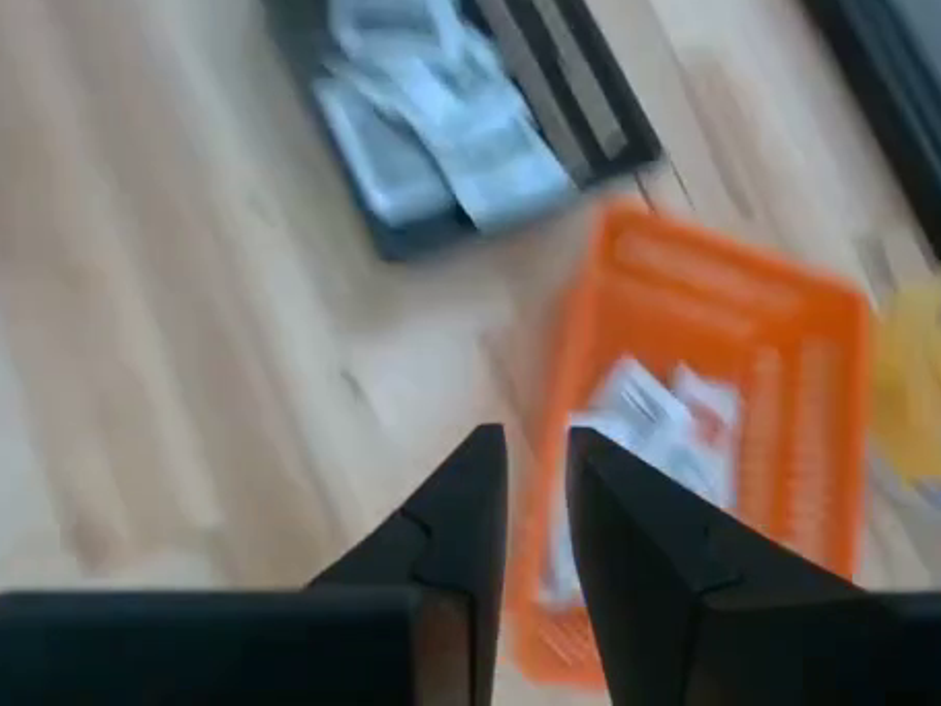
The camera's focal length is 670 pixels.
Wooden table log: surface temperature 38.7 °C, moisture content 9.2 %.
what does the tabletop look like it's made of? Light-coloured wood
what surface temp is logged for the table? The table's surface temperature is logged as 38.7 °C.
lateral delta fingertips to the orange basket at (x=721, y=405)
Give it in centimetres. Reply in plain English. For the fingers to line up with the orange basket at (x=721, y=405), the hand should shift 9.2 cm right.
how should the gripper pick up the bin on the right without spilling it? Grip the rim, keep it level
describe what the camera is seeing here A blurry wrist view of a wooden surface with an orange basket holding whitish items, a dark tray with pale packets, something yellow at the right edge, and black gripper fingers in front.
